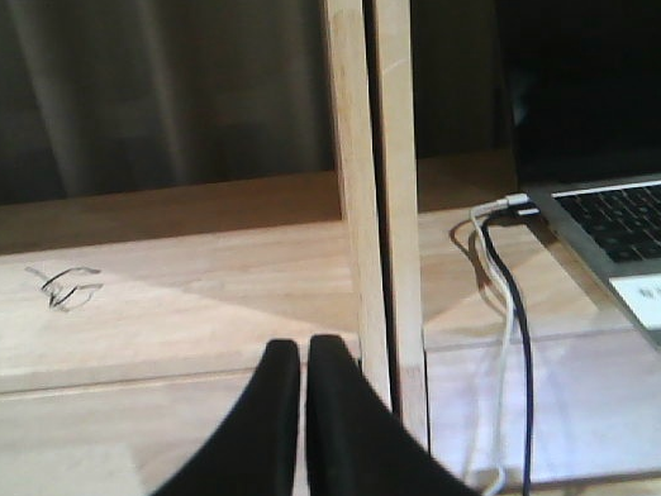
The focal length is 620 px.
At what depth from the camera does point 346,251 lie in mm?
509

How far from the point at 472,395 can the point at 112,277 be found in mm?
292

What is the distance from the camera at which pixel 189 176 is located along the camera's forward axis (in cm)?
73.2

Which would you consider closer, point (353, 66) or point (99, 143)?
point (353, 66)

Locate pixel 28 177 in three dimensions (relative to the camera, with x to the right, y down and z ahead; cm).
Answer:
(-35.6, -8.3, 72.7)

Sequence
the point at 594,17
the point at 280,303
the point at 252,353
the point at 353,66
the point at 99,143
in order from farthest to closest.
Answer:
the point at 99,143
the point at 594,17
the point at 280,303
the point at 252,353
the point at 353,66

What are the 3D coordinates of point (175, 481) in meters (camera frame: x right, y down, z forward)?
(-0.018, 0.026, 0.072)

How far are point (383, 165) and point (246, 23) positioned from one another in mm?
384

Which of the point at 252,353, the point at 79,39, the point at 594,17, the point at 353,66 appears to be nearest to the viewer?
the point at 353,66

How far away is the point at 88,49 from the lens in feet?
2.188

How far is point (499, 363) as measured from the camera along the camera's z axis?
16.64 inches

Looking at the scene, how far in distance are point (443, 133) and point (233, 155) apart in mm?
247

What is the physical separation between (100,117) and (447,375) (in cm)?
49.2

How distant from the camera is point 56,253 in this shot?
55.4 cm

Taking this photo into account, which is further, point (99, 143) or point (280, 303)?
point (99, 143)

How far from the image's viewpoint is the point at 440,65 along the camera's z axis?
688mm

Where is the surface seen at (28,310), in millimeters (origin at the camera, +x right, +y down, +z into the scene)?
(-230, 48, 474)

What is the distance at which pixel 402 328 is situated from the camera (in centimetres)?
41.2

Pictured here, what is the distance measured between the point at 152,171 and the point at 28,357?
0.351 metres

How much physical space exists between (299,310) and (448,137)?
1.232 ft

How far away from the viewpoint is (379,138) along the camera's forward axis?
1.177 feet

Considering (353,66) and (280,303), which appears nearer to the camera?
(353,66)

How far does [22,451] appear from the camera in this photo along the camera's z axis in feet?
1.437
